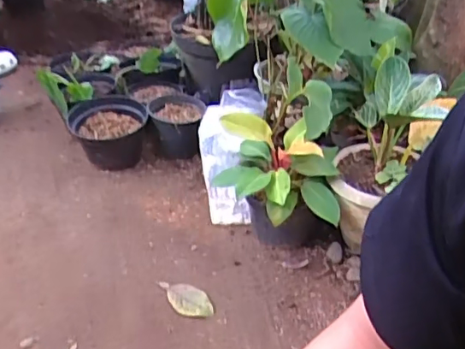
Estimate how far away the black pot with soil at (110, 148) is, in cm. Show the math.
Opposite edges: (66, 120), (147, 120)
Physical span ≈ 20.1 cm
Apparent span = 147 - 66 = 81 px
Focal length ≈ 540 px
Depth = focal length × physical span / apparent span = 540 × 20.1 / 81 = 134.0 cm
